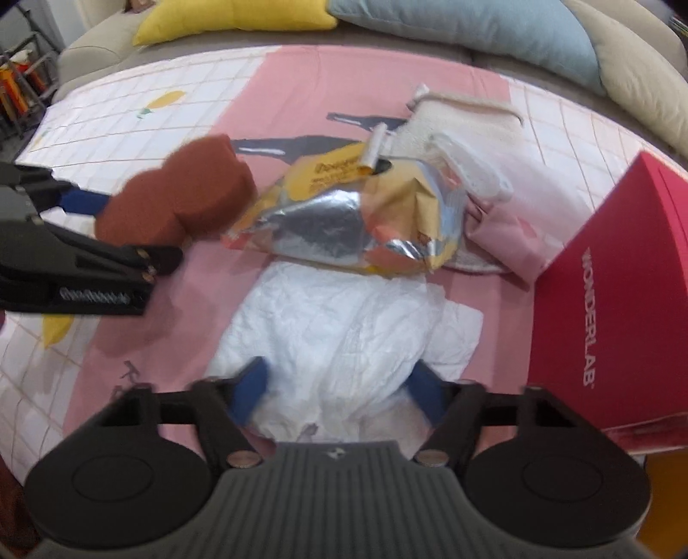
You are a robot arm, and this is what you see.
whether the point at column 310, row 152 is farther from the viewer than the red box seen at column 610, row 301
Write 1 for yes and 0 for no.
1
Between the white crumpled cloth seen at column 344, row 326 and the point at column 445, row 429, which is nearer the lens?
The point at column 445, row 429
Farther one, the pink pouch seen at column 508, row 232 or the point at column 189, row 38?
The point at column 189, row 38
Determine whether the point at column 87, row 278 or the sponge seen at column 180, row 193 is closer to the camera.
The point at column 87, row 278
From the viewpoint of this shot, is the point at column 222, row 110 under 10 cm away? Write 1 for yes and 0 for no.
0
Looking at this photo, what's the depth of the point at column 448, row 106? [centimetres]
22.1 cm
